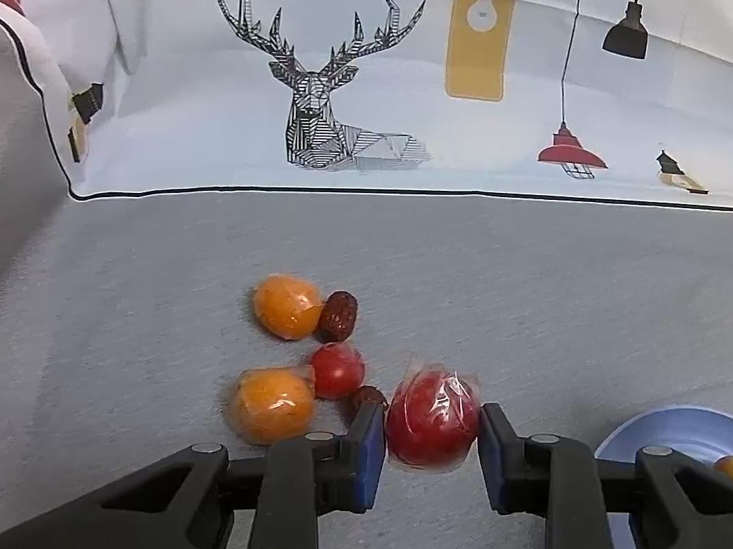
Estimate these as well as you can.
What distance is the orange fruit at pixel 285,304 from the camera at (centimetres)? 27.7 cm
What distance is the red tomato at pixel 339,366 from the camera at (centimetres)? 26.2 cm
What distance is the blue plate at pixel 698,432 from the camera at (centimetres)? 28.9 cm
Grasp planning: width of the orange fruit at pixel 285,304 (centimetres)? 4.1 cm
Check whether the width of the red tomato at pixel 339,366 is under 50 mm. yes
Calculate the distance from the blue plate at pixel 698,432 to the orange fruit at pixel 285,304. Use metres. 0.263 m
